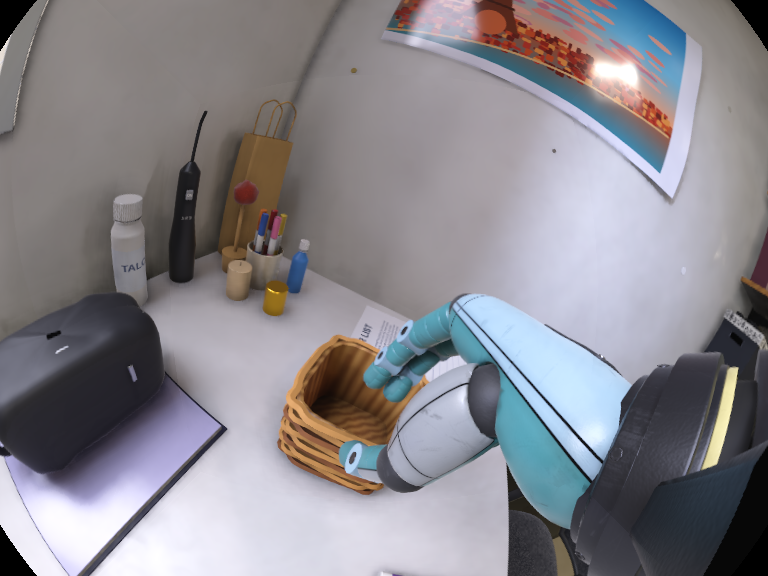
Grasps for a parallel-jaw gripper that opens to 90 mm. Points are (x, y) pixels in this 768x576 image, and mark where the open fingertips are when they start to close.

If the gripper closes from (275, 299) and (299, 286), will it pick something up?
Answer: No

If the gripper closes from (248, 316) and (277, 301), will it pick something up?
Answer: No

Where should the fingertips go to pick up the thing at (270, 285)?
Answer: [[257, 298], [290, 305]]

